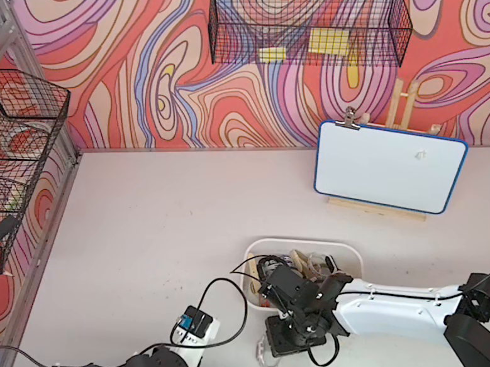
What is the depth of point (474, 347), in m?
0.472
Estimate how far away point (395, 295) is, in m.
0.584
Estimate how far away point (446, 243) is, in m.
1.055
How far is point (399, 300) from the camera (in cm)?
57.4
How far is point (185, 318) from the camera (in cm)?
57.7
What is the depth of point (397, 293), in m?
0.585
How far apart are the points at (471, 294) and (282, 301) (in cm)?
29.4
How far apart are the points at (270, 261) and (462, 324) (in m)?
0.527
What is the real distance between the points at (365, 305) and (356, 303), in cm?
1.3
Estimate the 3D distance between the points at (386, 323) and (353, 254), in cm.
36.8
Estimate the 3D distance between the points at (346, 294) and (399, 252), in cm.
42.4
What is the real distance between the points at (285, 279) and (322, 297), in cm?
7.8
